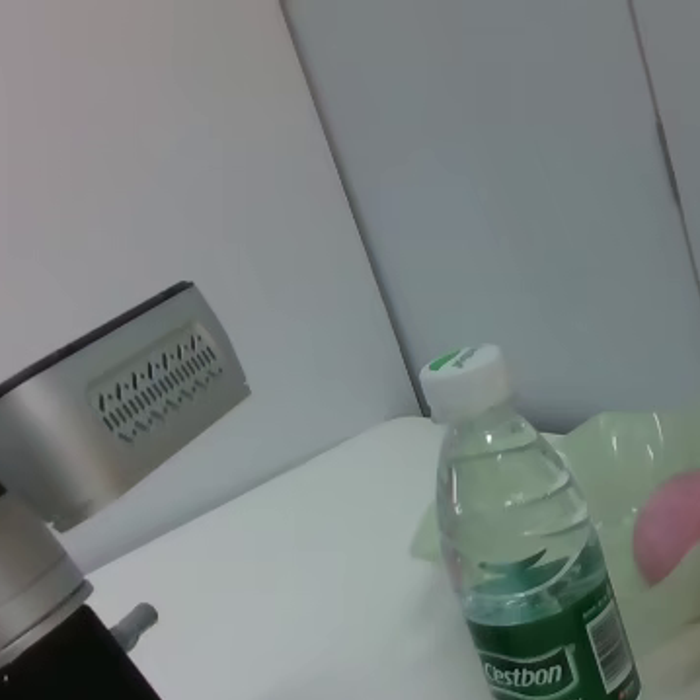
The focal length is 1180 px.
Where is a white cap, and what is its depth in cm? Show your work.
Pixel: (465, 381)
Edge pixels: (427, 397), (506, 367)
Size in pixels = √((506 - 427)² + (397 - 367)²) = 85 px
Physical size ≈ 3.0 cm
Depth = focal length × physical size / size in pixels = 1180 × 3.0 / 85 = 41.6 cm
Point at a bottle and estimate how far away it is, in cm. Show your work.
Pixel: (521, 546)
Edge pixels: (459, 594), (599, 545)
Size in pixels = √((599 - 459)² + (594 - 545)²) = 148 px
Physical size ≈ 5.7 cm
Depth = focal length × physical size / size in pixels = 1180 × 5.7 / 148 = 45.4 cm
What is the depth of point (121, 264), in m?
0.897
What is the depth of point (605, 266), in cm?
76.6
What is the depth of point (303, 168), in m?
0.968
